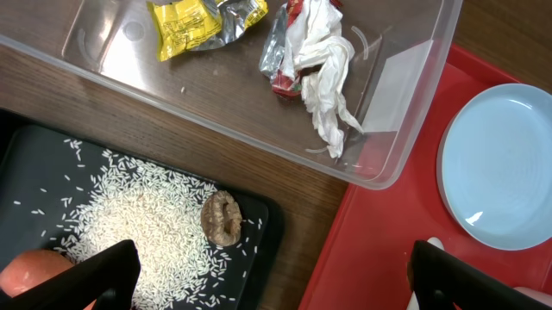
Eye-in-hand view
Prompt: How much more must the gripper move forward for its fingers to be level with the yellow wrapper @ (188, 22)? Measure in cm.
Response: roughly 20.7 centimetres

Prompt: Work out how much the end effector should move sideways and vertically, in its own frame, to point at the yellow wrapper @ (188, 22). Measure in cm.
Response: left 7.9 centimetres; up 7.0 centimetres

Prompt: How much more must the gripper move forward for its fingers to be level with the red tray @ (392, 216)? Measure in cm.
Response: roughly 17.7 centimetres

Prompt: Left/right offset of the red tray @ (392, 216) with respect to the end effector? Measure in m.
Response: right 0.128 metres

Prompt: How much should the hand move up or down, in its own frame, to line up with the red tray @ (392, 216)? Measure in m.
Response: down 0.123 metres

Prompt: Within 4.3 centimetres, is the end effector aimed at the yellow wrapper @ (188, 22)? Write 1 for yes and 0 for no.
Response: 0

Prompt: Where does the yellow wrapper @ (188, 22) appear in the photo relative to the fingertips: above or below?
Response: above

